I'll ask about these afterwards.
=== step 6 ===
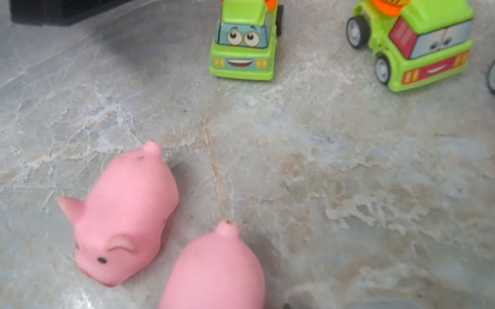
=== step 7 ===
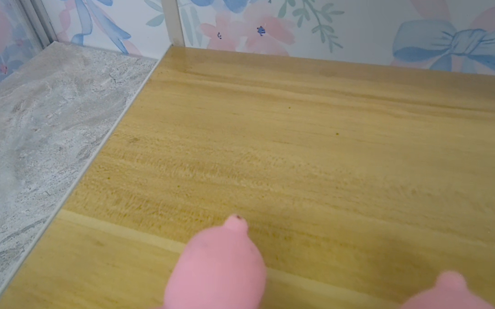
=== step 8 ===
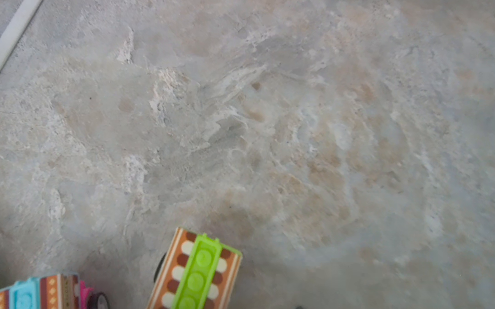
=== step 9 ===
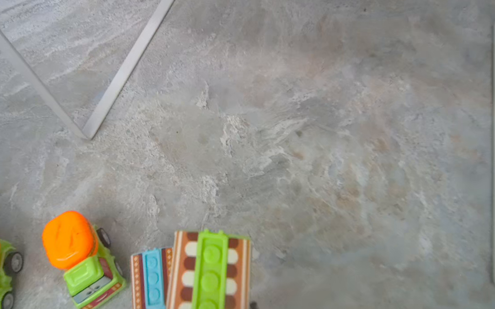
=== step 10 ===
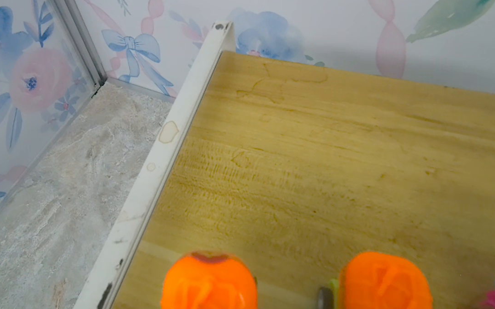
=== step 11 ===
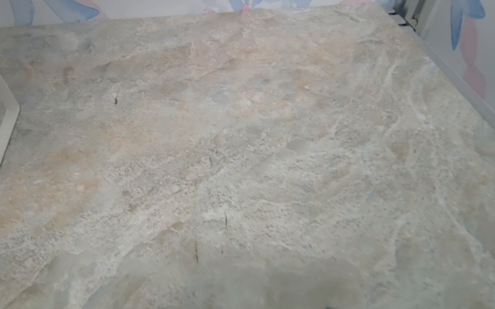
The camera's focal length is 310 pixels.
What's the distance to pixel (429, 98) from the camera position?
29.5 centimeters
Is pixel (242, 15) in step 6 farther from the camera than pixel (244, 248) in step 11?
Nope
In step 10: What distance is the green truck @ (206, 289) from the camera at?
7.7 centimeters
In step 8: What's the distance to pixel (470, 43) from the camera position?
18.2 centimeters
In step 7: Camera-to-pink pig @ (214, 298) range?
8.1 centimeters
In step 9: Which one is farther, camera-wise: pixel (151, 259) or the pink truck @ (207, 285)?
Pixel (151, 259)
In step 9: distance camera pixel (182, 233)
10.4 centimeters
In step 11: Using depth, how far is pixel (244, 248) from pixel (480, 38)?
35.4 centimeters
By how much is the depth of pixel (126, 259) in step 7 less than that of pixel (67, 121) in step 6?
3.0 centimeters
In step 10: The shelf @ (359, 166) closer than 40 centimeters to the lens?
Yep
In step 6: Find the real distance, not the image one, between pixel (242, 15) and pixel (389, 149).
7.6 centimeters
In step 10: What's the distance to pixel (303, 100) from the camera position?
19.7 centimeters
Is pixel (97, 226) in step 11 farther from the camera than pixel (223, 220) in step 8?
Yep
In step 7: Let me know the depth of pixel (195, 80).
19.6 centimeters
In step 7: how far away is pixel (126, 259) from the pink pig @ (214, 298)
5.5 centimeters
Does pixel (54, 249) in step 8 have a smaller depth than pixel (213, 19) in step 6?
Yep
